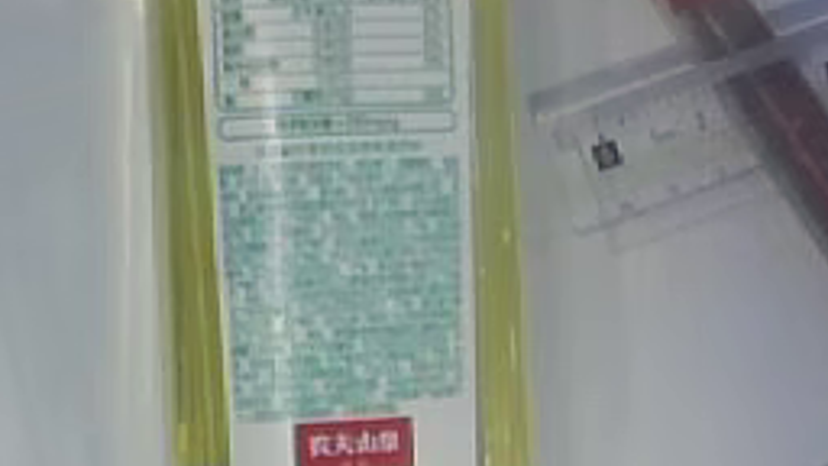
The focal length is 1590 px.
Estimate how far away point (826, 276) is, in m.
0.33
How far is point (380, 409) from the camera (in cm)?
24.9
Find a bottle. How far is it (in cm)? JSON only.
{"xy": [341, 121], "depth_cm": 25.1}
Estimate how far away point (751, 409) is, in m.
0.32
